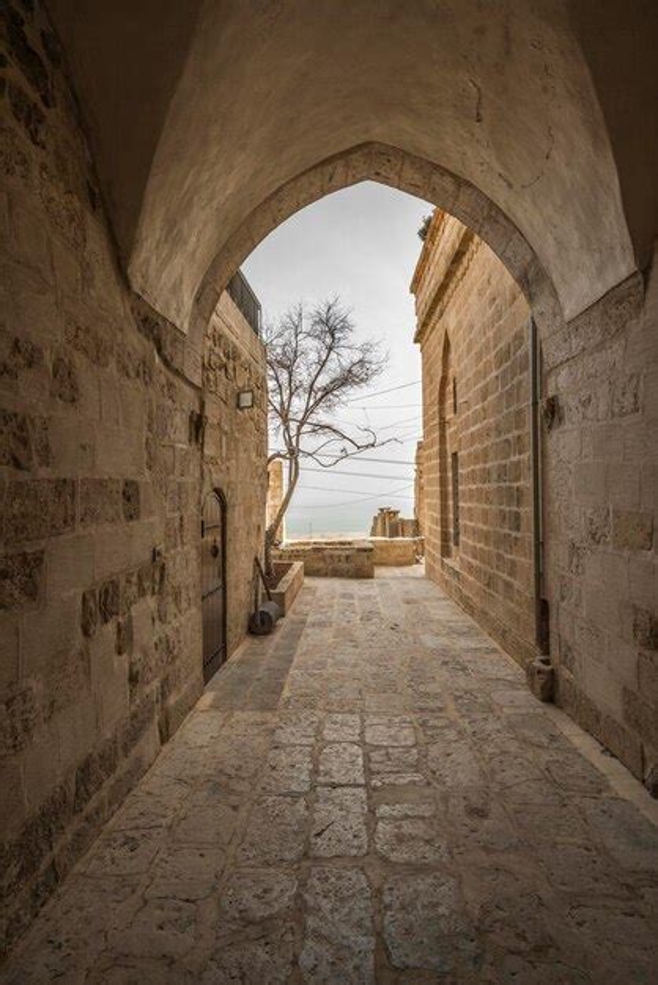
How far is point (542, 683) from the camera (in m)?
3.467
